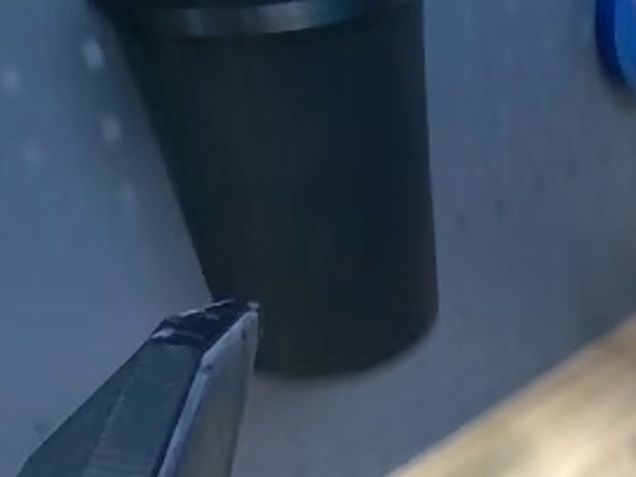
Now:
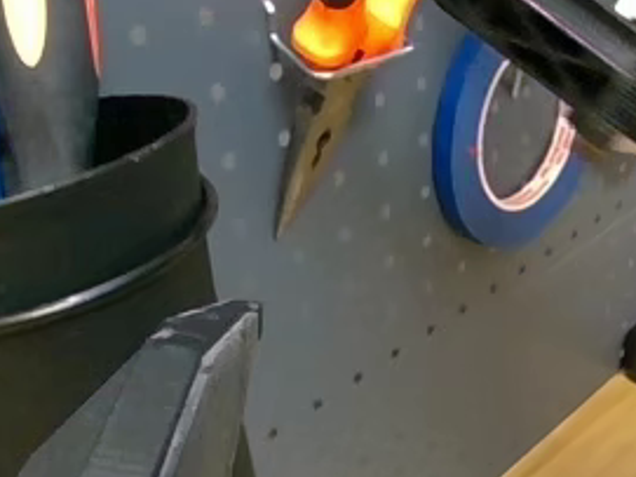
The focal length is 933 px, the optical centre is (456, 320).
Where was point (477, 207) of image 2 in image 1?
[633, 56]
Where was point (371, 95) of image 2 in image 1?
out of view
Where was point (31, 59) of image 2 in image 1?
out of view
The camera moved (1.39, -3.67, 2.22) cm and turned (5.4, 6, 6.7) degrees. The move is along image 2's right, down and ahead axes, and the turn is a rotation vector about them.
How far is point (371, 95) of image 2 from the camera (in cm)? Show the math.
Same point in image 1: out of view, so can't triangulate
Depth ≈ 36.0 cm
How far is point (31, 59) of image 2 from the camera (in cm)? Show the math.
Same point in image 1: out of view, so can't triangulate
Depth ≈ 21.4 cm
